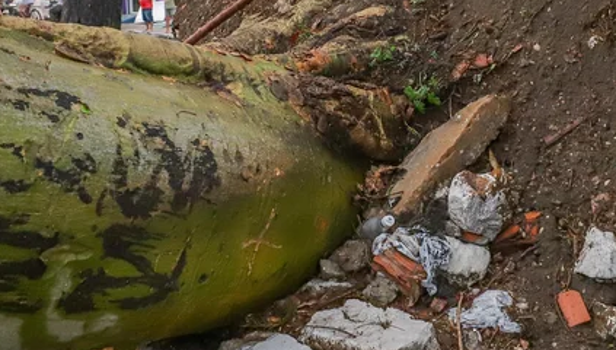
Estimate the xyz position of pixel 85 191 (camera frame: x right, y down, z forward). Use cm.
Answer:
(-58, 4, 190)

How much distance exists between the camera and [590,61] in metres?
2.74

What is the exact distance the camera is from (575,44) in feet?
9.22

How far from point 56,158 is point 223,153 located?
539mm

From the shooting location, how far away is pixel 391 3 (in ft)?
11.5

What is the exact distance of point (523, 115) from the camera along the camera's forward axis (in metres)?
2.85

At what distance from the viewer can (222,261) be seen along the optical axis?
7.48 ft

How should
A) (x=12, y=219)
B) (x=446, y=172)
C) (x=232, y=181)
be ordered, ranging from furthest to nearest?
1. (x=446, y=172)
2. (x=232, y=181)
3. (x=12, y=219)

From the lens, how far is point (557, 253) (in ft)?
8.02

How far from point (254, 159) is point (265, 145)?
10 centimetres

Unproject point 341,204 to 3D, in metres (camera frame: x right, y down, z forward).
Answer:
(0.14, 0.11, 2.71)

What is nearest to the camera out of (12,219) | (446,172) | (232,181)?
(12,219)

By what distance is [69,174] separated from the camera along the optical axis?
1872 mm

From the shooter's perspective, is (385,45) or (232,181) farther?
(385,45)

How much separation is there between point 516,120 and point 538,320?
889mm

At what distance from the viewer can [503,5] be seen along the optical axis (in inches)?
122

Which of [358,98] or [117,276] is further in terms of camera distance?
[358,98]

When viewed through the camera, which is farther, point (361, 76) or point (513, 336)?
point (361, 76)

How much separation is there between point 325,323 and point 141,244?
0.71m

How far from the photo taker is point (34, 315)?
76.0 inches

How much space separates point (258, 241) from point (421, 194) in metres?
0.69

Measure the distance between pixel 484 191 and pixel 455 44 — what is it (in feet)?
2.86

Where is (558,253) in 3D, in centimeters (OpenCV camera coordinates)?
(88, 27, 244)
